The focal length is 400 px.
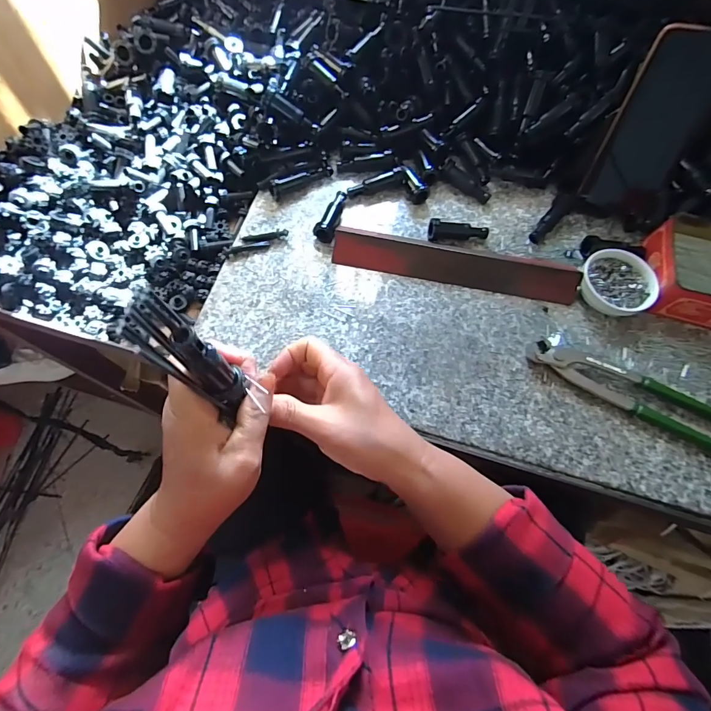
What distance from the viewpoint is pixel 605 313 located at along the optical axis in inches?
16.91

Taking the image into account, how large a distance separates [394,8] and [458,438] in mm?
497

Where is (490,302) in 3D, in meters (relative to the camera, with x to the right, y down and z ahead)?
(0.144, -0.059, 0.433)

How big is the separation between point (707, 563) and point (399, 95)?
87.7 centimetres

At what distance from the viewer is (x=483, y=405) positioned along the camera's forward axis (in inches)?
15.46

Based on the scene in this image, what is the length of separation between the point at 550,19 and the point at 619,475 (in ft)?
1.63

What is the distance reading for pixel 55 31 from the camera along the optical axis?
0.42 m

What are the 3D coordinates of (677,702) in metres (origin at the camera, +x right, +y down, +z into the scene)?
(0.189, 0.203, 0.253)

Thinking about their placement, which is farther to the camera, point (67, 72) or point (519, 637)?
point (67, 72)

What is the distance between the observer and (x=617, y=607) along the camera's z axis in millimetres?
280

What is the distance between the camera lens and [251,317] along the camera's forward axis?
408 mm

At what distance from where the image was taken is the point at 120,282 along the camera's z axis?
1.378 ft

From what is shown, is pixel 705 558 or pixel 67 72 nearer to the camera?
pixel 67 72

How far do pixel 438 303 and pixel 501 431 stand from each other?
0.468ft

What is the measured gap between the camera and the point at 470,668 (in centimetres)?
23.1

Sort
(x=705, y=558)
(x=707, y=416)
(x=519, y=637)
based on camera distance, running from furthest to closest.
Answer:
1. (x=705, y=558)
2. (x=707, y=416)
3. (x=519, y=637)

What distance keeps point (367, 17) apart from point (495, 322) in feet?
1.28

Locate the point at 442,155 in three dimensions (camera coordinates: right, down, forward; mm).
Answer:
(104, -242, 472)

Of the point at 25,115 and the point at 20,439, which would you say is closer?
the point at 25,115

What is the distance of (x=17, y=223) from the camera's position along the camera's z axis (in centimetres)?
38.9

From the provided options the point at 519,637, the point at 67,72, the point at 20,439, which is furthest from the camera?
the point at 20,439

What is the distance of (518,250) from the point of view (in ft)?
1.50

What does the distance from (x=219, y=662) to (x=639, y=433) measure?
39.4cm
